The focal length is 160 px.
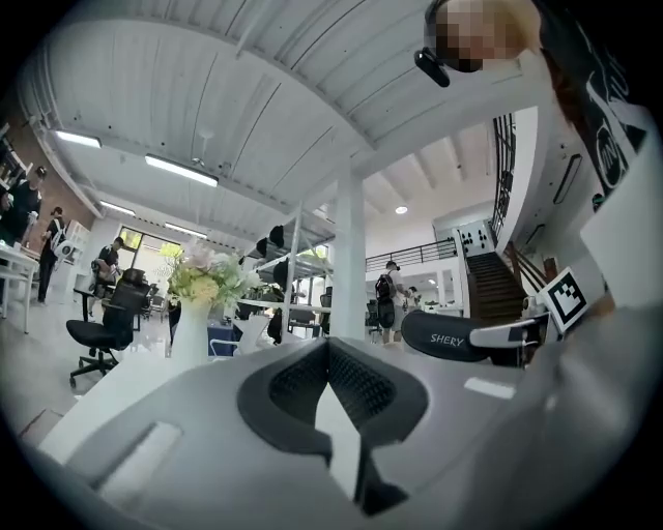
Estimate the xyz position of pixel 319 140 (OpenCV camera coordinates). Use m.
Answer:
(-0.125, -1.548, 1.686)

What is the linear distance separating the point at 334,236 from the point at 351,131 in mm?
1220

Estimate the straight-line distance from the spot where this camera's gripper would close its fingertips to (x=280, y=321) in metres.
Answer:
1.162

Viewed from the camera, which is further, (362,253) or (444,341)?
(362,253)

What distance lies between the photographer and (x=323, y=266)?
1.560 meters

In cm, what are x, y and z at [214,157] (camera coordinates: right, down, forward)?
(-173.0, -158.3, 179.0)

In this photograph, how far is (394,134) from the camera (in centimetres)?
145.9

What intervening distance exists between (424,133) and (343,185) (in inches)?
43.97

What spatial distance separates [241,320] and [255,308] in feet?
1.399

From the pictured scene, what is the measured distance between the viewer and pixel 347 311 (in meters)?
1.292

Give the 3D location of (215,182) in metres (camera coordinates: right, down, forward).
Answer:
(-1.637, -1.151, 1.826)

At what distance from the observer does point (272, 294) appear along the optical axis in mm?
2046

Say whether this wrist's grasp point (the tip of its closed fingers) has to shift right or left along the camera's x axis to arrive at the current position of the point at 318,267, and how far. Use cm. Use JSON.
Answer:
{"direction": "left", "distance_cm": 12.9}

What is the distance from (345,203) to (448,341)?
1694 millimetres

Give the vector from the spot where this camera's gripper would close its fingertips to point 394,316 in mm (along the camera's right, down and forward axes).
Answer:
(983, 778, 2118)

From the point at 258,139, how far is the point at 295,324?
117.39 inches

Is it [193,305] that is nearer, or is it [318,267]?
[193,305]

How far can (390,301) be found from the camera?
2.268 m

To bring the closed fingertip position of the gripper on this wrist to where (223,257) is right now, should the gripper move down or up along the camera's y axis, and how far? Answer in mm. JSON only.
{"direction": "up", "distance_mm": 66}

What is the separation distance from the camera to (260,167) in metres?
2.082

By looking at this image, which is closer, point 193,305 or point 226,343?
point 193,305

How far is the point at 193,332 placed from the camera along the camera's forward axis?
0.269 metres

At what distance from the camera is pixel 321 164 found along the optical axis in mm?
2058

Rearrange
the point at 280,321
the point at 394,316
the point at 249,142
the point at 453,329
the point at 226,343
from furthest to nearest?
the point at 394,316
the point at 249,142
the point at 226,343
the point at 280,321
the point at 453,329

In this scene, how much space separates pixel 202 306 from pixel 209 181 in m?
2.436

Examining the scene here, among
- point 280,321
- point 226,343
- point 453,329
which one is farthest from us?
point 226,343

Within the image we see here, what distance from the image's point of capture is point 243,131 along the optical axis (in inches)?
58.46
